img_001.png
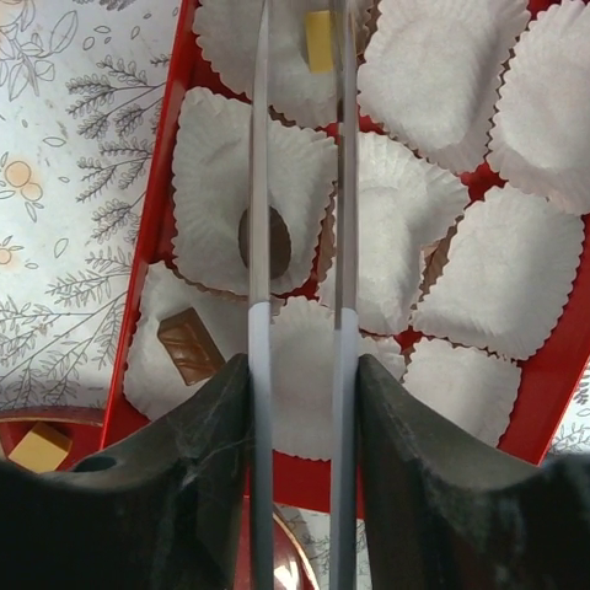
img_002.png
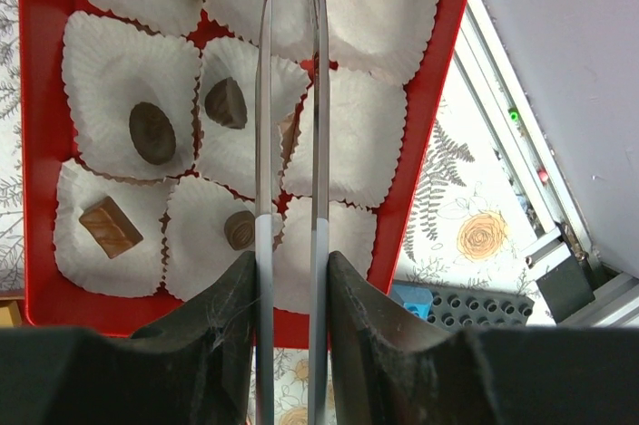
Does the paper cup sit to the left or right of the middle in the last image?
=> left
